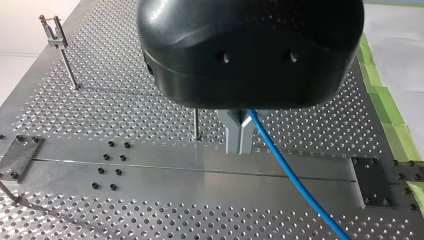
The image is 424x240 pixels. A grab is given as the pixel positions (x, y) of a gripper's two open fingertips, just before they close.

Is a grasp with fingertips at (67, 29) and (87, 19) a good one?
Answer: No

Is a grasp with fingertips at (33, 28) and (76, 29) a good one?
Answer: Yes

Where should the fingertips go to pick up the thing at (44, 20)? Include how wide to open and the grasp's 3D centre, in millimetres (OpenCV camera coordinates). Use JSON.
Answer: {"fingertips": [[42, 36], [62, 25]], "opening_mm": 46, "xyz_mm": [-309, -187, 579]}

